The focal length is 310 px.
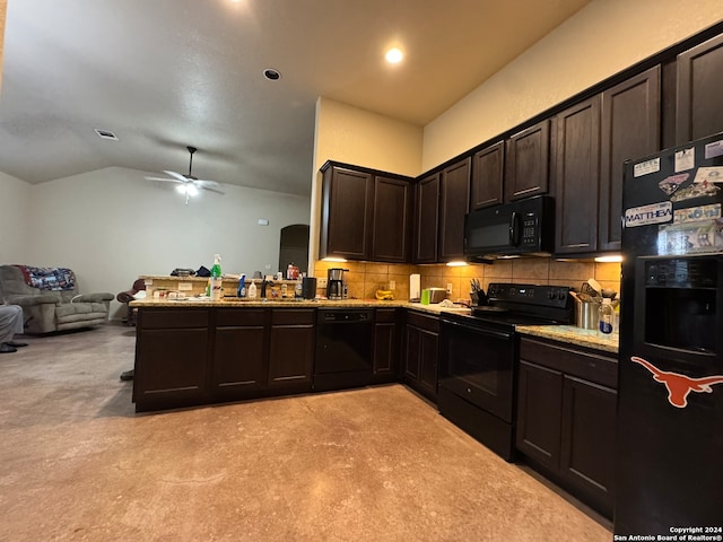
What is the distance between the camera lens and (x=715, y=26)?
4.80ft

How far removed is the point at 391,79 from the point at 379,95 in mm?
316

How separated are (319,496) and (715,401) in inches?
67.6

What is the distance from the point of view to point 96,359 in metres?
3.93

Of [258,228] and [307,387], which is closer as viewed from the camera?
[307,387]

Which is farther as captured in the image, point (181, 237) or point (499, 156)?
point (181, 237)

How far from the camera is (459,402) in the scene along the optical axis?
2.45 m

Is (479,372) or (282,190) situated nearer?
(479,372)

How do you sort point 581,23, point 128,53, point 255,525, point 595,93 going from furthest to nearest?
point 128,53, point 581,23, point 595,93, point 255,525

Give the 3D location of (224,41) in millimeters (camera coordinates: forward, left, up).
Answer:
(2805, 1242, 2081)

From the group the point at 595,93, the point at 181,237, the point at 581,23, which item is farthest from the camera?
the point at 181,237

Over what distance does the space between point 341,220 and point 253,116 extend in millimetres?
2080

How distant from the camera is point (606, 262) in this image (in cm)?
214

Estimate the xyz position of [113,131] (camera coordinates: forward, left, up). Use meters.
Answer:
(4.87, 3.90, 2.19)

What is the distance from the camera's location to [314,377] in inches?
120

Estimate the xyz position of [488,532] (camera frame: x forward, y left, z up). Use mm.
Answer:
(1429, -586, -1206)

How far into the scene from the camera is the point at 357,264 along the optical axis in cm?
380

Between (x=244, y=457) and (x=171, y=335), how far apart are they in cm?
121

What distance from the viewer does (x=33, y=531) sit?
4.41 feet

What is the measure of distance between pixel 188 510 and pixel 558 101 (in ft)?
12.2

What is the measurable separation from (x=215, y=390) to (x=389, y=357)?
170 cm

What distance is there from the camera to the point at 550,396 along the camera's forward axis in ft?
5.78

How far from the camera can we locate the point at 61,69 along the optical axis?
10.9 ft
